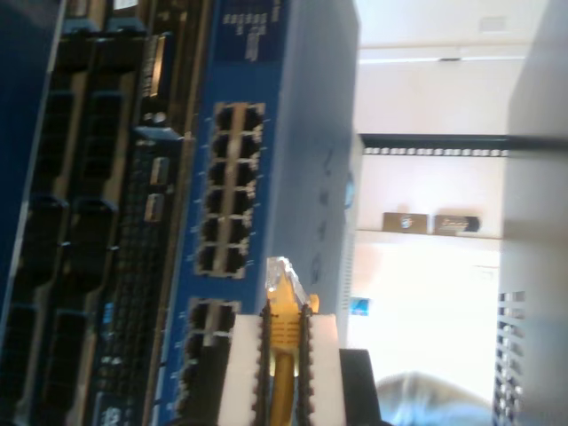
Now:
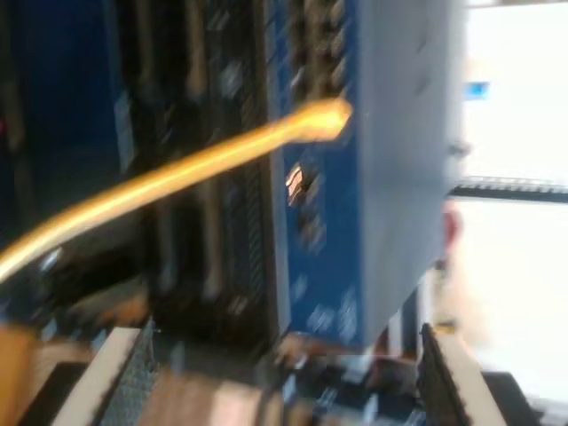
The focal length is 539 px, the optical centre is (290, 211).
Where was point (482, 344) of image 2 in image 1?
out of view
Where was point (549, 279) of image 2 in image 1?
out of view
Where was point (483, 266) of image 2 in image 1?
out of view
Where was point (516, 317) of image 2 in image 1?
out of view
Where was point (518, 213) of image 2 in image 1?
out of view
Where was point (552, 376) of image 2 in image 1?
out of view
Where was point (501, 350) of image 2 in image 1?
out of view
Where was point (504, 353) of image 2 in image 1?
out of view
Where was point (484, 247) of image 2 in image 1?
out of view
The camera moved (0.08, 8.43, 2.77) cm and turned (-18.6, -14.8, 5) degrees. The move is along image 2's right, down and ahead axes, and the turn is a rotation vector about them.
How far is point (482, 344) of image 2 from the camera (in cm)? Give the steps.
Match in image 1: out of view, so can't triangulate
Depth by eye: about 173.2 cm
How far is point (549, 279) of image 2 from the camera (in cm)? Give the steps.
Match in image 1: out of view, so can't triangulate
Depth by eye: about 163.6 cm
